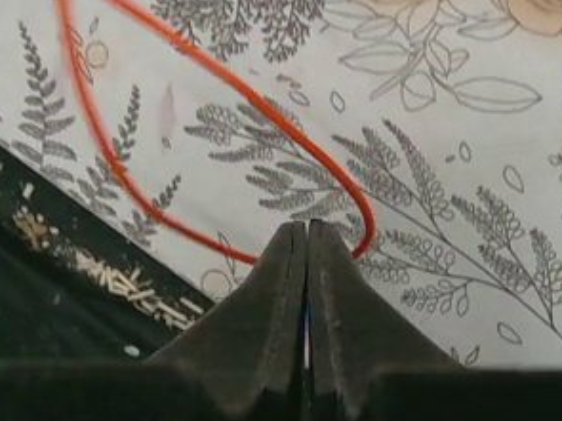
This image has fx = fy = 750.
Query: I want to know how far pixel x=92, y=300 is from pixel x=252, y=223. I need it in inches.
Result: 2.3 in
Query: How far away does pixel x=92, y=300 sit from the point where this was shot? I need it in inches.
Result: 8.8 in
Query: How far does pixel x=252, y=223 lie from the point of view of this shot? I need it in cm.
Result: 19.8 cm
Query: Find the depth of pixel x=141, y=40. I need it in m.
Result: 0.207 m
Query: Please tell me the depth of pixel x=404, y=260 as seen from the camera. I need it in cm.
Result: 18.6 cm
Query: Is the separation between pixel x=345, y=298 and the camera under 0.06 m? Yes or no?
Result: no
